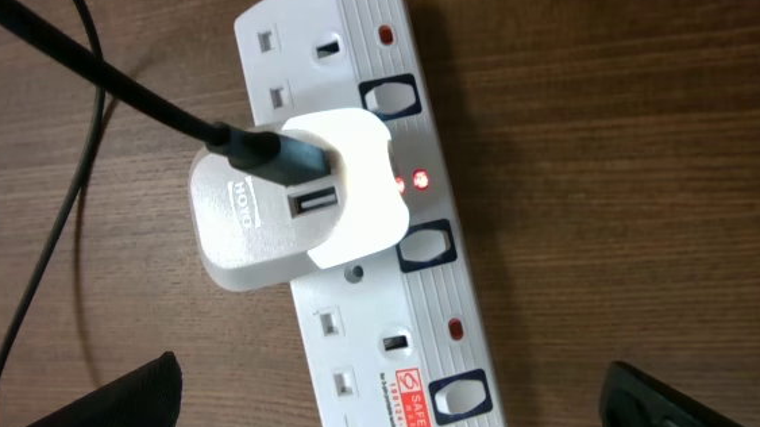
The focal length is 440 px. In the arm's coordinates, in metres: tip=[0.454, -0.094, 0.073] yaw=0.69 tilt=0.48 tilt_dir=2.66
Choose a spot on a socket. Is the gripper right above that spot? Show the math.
Socket: pixel (396, 316)
Spot straight below the gripper: (424, 323)
Offset right in the picture ≈ -0.010 m
Offset up in the picture ≈ 0.002 m
Picture right, in the arm's axes = (cos(yaw), sin(yaw)) = (cos(0.69), sin(0.69)) = (0.771, 0.637)
Picture up, in the arm's axes = (-sin(yaw), cos(yaw)) = (-0.637, 0.771)
Move = offset right * picture right + offset up * picture up = -0.010 * (0.771, 0.637) + 0.002 * (-0.637, 0.771) = (-0.009, -0.005) m
Goal = tip + move = (0.454, -0.094) + (-0.009, -0.005) = (0.445, -0.099) m
Length of the move = sqrt((-0.009)^2 + (-0.005)^2) = 0.010 m
Lined up (within 0.02 m)? 0.010 < 0.02, so yes
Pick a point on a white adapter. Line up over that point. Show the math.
White adapter: pixel (294, 195)
Spot straight below the gripper: (424, 323)
Offset right in the picture ≈ -0.034 m
Offset up in the picture ≈ 0.042 m
Picture right, in the arm's axes = (cos(yaw), sin(yaw)) = (cos(0.69), sin(0.69)) = (0.771, 0.637)
Picture up, in the arm's axes = (-sin(yaw), cos(yaw)) = (-0.637, 0.771)
Move = offset right * picture right + offset up * picture up = -0.034 * (0.771, 0.637) + 0.042 * (-0.637, 0.771) = (-0.053, 0.011) m
Goal = tip + move = (0.454, -0.094) + (-0.053, 0.011) = (0.401, -0.083) m
Length of the move = sqrt((-0.053)^2 + 0.011^2) = 0.054 m
Lined up before moving (within 0.02 m)? 0.054 >= 0.02, so no
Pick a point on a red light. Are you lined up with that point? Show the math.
Red light: pixel (420, 183)
Spot straight below the gripper: (424, 323)
Offset right in the picture ≈ -0.003 m
Offset up in the picture ≈ 0.049 m
Picture right, in the arm's axes = (cos(yaw), sin(yaw)) = (cos(0.69), sin(0.69)) = (0.771, 0.637)
Picture up, in the arm's axes = (-sin(yaw), cos(yaw)) = (-0.637, 0.771)
Move = offset right * picture right + offset up * picture up = -0.003 * (0.771, 0.637) + 0.049 * (-0.637, 0.771) = (-0.034, 0.036) m
Goal = tip + move = (0.454, -0.094) + (-0.034, 0.036) = (0.420, -0.058) m
Length of the move = sqrt((-0.034)^2 + 0.036^2) = 0.050 m
Lined up (within 0.02 m)? 0.050 >= 0.02, so no
